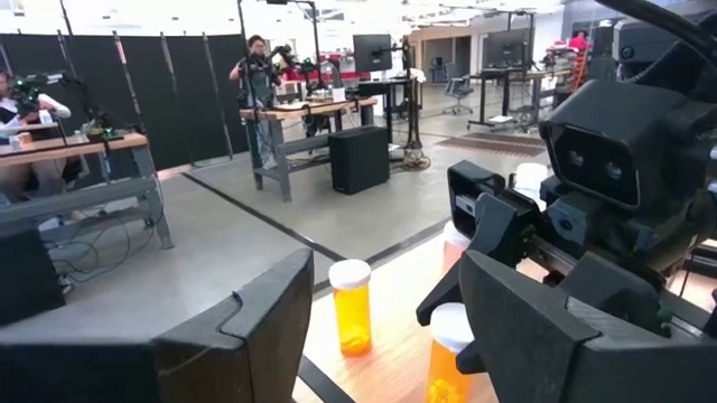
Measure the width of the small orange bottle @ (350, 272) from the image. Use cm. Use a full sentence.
The small orange bottle @ (350, 272) measures 2.2 cm across.
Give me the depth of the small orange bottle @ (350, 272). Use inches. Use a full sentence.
The distance from the camera to the small orange bottle @ (350, 272) is 8.9 in.
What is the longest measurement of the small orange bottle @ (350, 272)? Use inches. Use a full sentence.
A ruler laid along the small orange bottle @ (350, 272) would read about 2.6 in.
